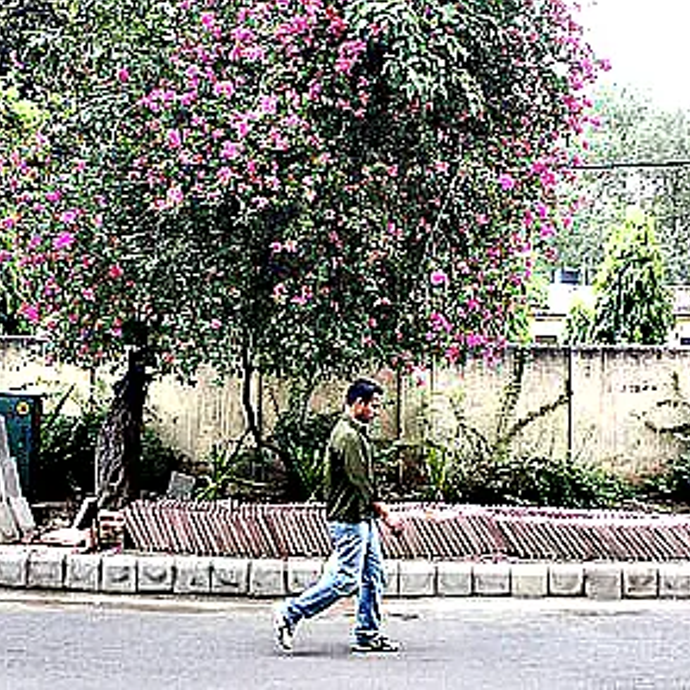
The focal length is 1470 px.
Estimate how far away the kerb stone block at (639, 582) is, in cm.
1111.7
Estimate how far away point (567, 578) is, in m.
11.062
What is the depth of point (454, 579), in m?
10.984
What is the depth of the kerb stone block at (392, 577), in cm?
1100.0
